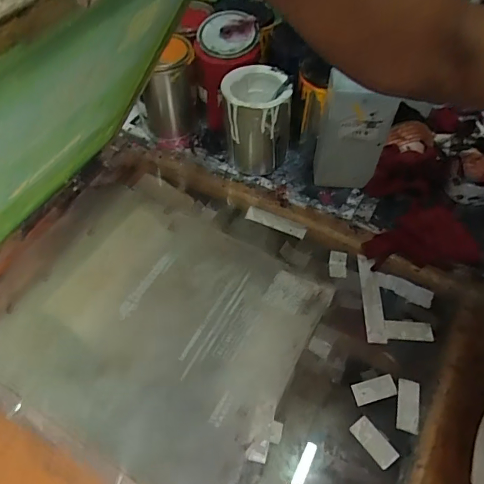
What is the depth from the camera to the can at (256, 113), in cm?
75.3
